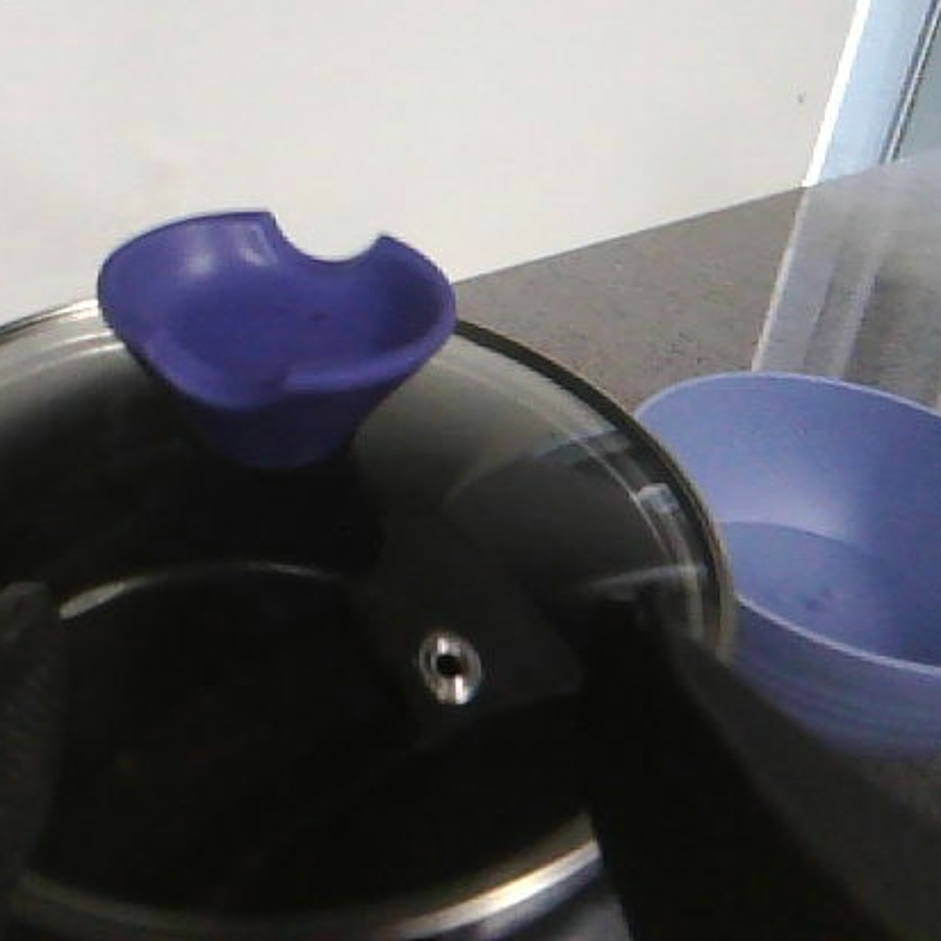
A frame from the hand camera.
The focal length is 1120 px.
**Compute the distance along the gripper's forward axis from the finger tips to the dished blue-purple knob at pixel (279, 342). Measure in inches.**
3.8 in.

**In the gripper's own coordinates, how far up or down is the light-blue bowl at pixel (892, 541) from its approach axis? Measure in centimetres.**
Down 14.5 cm.

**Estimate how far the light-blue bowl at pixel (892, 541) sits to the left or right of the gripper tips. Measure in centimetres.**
Right 21.3 cm.

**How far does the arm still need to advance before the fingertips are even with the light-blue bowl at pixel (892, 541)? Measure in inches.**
10.7 in.

